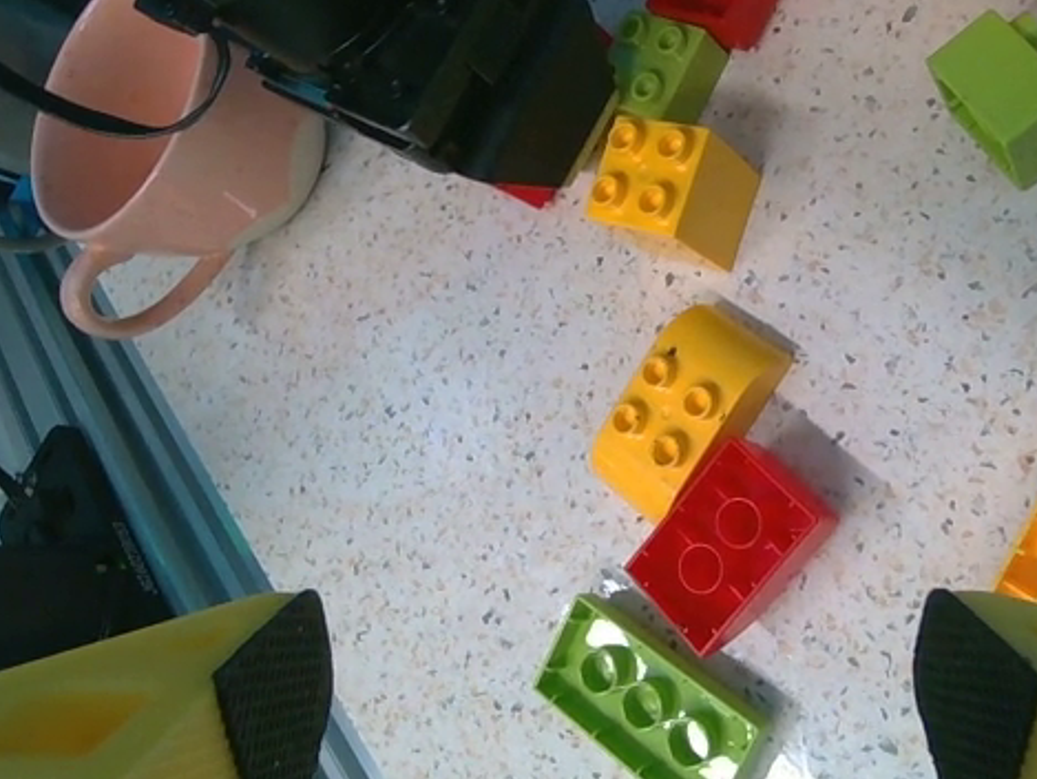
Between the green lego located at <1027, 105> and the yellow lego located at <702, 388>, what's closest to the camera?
the green lego
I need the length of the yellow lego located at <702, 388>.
59 mm
